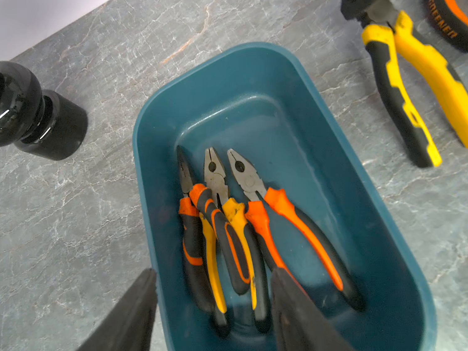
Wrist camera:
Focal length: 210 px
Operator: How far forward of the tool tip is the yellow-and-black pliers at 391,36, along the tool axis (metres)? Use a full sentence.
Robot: In the gripper's forward direction, the gap from the tips to the yellow-and-black pliers at 391,36 measures 0.130 m.
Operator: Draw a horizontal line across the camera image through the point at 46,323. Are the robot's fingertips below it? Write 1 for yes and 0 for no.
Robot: 0.
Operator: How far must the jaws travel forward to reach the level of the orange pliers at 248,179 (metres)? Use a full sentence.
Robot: In the pointing direction, the distance still to close between the jaws and the orange pliers at 248,179 is 0.117 m.
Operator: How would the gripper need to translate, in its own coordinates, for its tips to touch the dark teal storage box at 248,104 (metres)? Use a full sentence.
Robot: The three-part move needed to put the fingertips on the dark teal storage box is 0.047 m right, 0.033 m up and 0.187 m forward.
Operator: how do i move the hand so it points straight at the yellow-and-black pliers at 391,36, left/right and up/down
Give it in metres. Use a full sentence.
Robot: Lining the jaws up with the yellow-and-black pliers at 391,36 requires a translation of 0.147 m right and 0.096 m up.
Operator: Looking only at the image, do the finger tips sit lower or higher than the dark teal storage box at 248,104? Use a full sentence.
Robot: The finger tips are lower in the image.
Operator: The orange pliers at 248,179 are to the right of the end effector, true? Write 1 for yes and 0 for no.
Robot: 1
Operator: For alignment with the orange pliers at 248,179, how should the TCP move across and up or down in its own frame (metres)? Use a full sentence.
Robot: In the gripper frame, pointing the fingers straight at the orange pliers at 248,179 calls for a shift of 0.040 m right and 0.021 m down.
